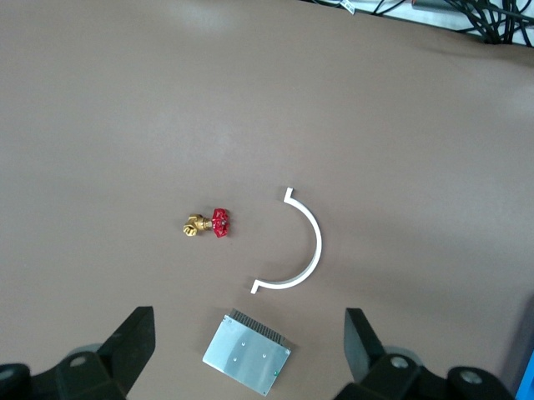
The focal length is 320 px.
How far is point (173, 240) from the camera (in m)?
0.607
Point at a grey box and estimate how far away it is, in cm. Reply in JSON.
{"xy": [247, 354], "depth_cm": 56.5}
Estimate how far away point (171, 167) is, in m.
0.598
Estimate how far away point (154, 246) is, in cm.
61.1
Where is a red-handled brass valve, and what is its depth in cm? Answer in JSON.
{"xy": [210, 224], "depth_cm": 57.4}
